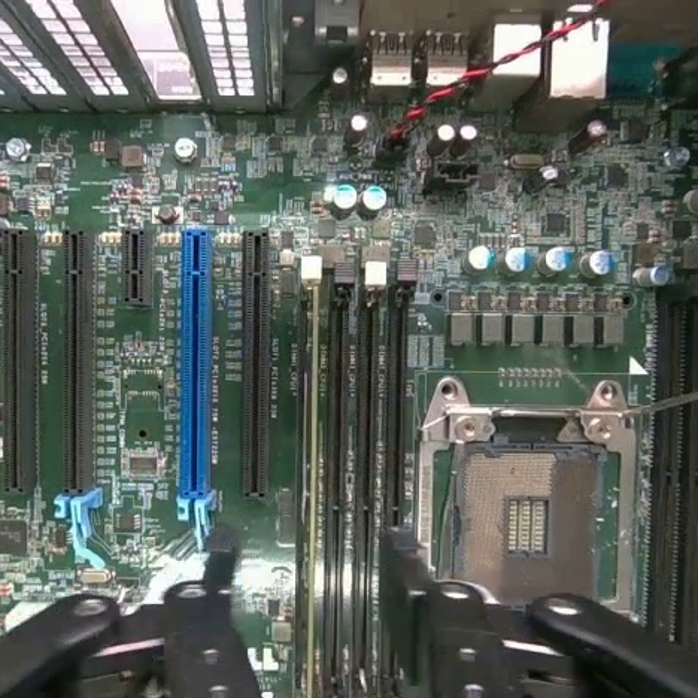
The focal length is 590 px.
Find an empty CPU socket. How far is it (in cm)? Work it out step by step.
Pixel: (525, 509)
Endpoints: (455, 522), (595, 528)
Apparent size = √((595 − 455)² + (528 − 522)²) = 140 px
True size ≈ 4.9 cm
Distance = focal length × true size ÷ apparent size = 590 × 4.9 ÷ 140 = 20.6 cm
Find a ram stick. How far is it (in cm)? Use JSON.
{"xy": [312, 449], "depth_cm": 20.3}
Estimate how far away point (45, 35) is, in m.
0.155
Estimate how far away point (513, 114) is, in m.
0.199
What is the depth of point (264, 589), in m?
0.208
